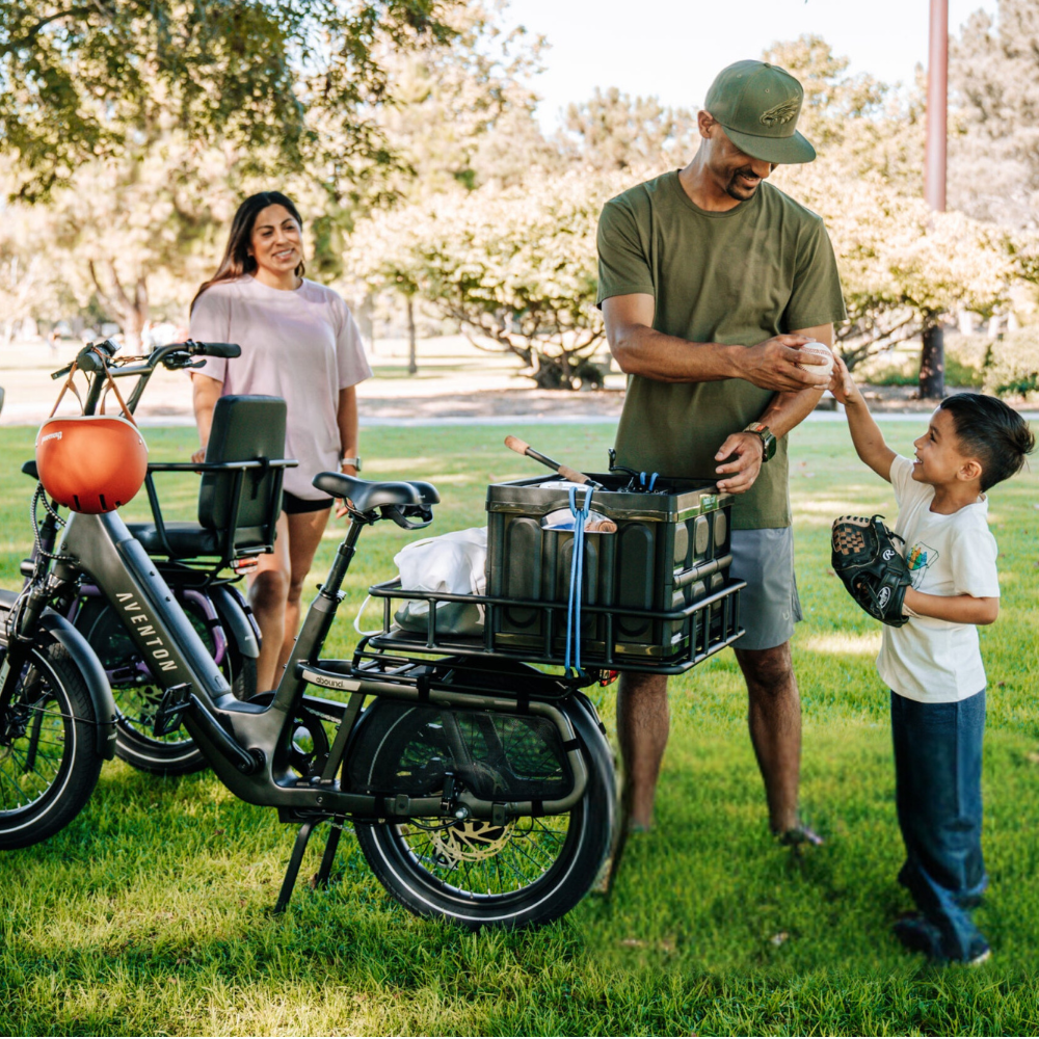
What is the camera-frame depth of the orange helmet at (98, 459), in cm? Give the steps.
Opposite edges: (36, 460), (148, 460)
Actual size parallel to the image plane: about 31.8 cm
Size in pixels = 148 - 36 = 112 px
Focal length: about 1200 px
Depth = focal length * actual size / size in pixels = 1200 * 31.8 / 112 = 340.7 cm
